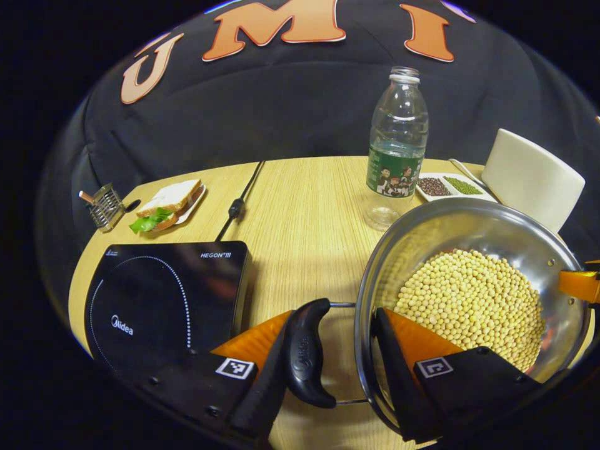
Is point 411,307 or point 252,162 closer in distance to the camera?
point 411,307

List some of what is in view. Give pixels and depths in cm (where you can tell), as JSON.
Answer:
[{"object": "black induction cooktop", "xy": [164, 300]}, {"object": "clear water bottle", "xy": [395, 150]}, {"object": "sandwich plate", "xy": [167, 203], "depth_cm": 30.1}, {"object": "small metal rack", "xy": [102, 206]}, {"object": "steel pot", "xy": [433, 237], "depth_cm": 16.8}]

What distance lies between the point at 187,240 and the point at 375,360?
12.04 inches

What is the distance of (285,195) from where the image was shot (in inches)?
13.81

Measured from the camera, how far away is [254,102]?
1.361 feet

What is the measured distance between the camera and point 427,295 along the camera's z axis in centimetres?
15.9

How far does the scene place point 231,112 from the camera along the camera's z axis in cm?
43.7

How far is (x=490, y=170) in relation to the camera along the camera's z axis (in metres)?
0.256

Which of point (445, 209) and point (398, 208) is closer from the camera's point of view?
point (445, 209)

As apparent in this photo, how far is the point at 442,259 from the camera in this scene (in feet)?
0.589

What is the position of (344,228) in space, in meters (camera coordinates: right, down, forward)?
(0.060, 0.005, 0.270)

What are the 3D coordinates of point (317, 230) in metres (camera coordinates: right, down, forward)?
(0.024, 0.008, 0.273)

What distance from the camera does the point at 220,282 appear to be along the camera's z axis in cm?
16.4

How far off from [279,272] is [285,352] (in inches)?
5.56

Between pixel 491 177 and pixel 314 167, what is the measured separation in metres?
0.398

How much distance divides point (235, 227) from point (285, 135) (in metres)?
0.338

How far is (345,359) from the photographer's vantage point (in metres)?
0.140

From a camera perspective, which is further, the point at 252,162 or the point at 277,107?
the point at 252,162
